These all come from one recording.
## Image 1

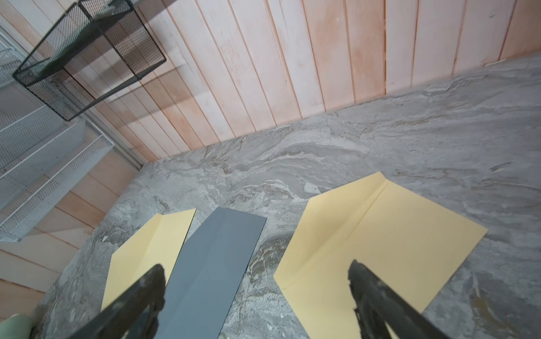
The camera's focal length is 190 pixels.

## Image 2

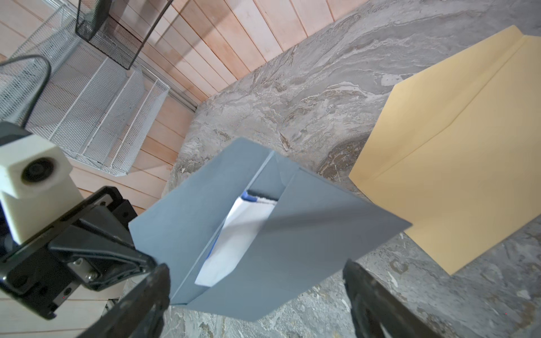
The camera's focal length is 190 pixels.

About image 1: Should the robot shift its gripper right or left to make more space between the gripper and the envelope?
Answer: Right.
